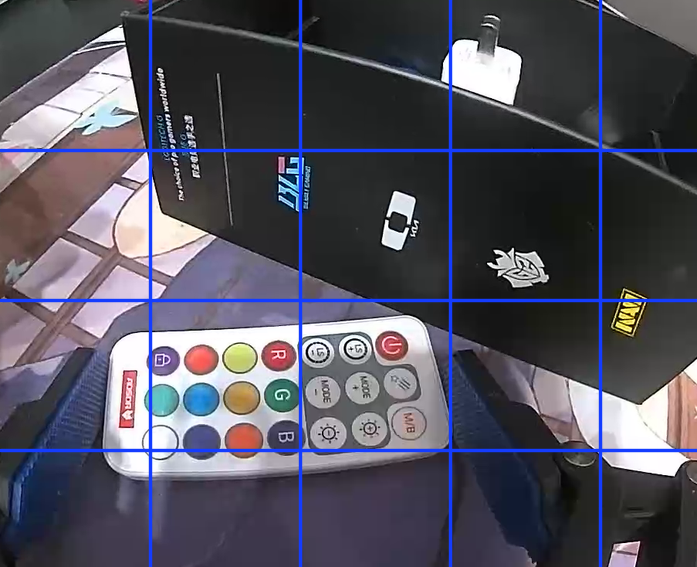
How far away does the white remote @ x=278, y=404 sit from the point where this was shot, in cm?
about 11.1 centimetres
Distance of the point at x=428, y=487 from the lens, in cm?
about 10.9 centimetres
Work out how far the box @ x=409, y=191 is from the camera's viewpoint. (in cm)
about 10.5 centimetres
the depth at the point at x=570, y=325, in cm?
about 11.5 centimetres
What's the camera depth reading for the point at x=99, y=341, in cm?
about 12.0 centimetres
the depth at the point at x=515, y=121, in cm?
about 8.2 centimetres
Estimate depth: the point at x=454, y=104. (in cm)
about 8.5 centimetres
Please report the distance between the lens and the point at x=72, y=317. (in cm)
about 12.3 centimetres
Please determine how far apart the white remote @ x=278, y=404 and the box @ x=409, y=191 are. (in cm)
about 5.8 centimetres
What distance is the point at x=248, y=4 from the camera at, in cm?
about 13.9 centimetres
